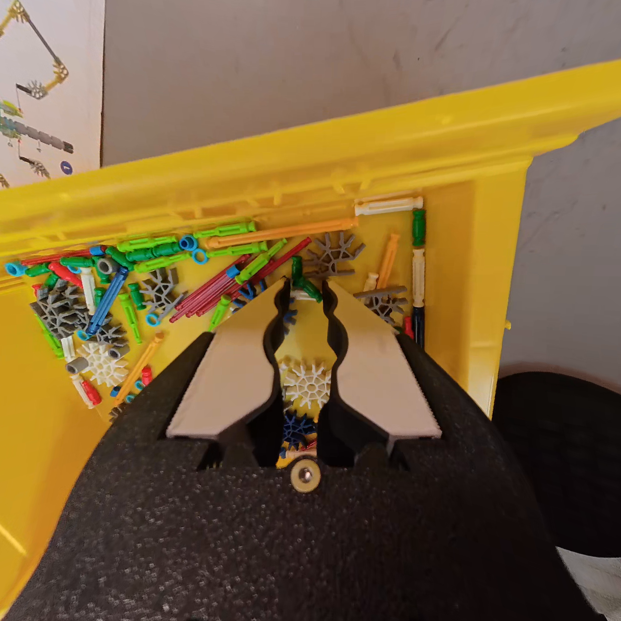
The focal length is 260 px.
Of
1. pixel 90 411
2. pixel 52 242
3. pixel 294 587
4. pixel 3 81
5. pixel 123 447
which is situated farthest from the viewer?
pixel 90 411

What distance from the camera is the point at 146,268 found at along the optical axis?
0.158 m

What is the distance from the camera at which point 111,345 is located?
0.189 m

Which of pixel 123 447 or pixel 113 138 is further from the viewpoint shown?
pixel 113 138

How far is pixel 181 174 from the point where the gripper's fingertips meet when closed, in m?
0.107

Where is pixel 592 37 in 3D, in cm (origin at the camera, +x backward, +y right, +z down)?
(-10.4, 11.3, -11.0)

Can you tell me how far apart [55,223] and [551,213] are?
201 mm

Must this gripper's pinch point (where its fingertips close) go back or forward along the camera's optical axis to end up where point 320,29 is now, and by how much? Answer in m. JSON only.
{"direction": "back", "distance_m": 0.039}

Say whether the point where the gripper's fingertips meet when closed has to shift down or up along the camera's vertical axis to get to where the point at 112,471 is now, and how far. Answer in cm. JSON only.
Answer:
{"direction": "down", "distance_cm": 4.9}

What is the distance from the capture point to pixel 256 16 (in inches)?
4.48

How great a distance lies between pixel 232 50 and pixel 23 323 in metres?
0.212

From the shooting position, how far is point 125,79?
129mm

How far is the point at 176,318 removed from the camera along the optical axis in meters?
0.172

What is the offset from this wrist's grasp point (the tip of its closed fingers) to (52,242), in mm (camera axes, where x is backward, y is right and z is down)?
(52, -100, -12)

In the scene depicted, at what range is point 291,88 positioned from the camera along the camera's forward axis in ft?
0.403

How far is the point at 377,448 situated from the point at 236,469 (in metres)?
0.031

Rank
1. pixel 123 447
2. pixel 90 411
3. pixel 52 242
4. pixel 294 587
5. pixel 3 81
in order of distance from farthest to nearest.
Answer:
pixel 90 411 > pixel 3 81 > pixel 52 242 > pixel 123 447 > pixel 294 587

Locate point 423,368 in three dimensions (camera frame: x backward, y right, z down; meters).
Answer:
(-0.082, 0.036, 0.018)

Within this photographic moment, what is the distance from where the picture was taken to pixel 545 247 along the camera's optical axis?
5.39 inches

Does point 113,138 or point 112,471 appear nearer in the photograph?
point 112,471

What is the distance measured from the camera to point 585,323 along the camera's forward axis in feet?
0.490

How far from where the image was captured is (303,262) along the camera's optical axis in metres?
0.154

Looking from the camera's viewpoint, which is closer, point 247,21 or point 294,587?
point 294,587

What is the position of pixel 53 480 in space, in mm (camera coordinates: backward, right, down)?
(-187, -185, 122)

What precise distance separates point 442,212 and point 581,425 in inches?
6.25

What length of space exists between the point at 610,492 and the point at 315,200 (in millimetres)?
264

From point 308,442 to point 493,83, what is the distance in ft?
0.779
